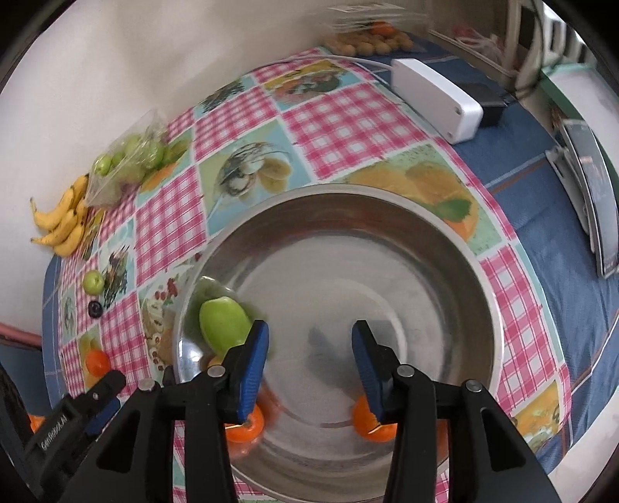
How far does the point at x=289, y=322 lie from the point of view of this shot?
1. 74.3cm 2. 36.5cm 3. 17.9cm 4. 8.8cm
3. 17.9cm
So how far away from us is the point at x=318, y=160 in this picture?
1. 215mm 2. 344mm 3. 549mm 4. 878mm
1. 215mm
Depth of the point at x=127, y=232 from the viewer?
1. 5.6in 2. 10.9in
2. 10.9in
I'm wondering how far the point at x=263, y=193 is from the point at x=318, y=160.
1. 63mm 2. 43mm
1. 63mm
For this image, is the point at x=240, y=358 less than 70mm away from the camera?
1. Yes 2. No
2. No
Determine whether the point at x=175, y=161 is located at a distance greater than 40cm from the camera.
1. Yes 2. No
2. No
